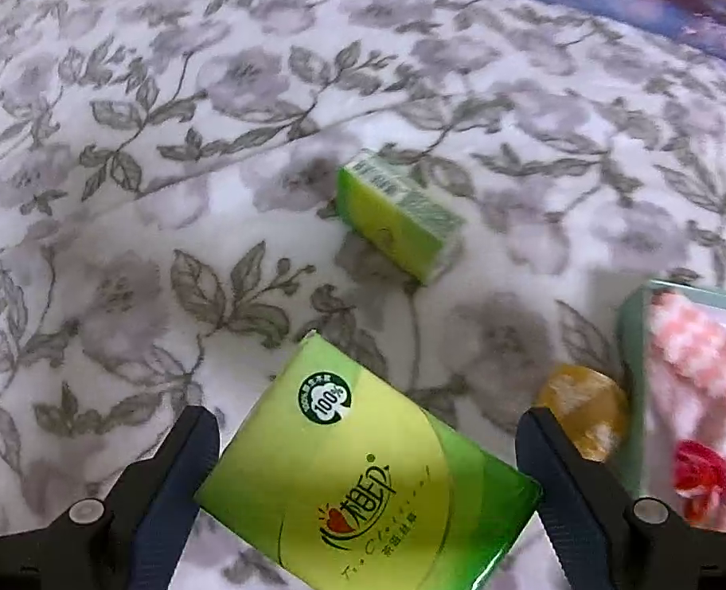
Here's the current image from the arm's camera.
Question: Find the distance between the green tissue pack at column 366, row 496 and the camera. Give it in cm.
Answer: 9.5 cm

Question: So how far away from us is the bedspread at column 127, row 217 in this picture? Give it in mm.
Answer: 263 mm

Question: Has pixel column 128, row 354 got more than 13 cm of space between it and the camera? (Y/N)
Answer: Y

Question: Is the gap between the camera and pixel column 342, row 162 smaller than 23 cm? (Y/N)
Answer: N

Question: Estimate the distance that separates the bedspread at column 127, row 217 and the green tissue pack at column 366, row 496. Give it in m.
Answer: 0.235 m

